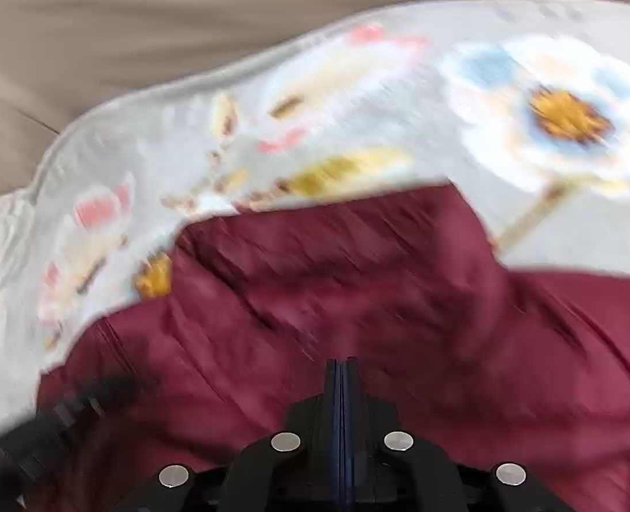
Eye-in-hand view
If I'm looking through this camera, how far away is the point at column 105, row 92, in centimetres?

Maybe 39.9 cm.

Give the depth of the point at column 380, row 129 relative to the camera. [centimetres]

Maybe 22.8 cm.

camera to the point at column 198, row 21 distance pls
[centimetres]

31.0 cm, roughly.

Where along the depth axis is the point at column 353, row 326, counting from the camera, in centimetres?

17.0 cm, roughly.

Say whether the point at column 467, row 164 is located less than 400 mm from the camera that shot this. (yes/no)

Yes

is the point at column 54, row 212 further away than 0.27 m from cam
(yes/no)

Yes

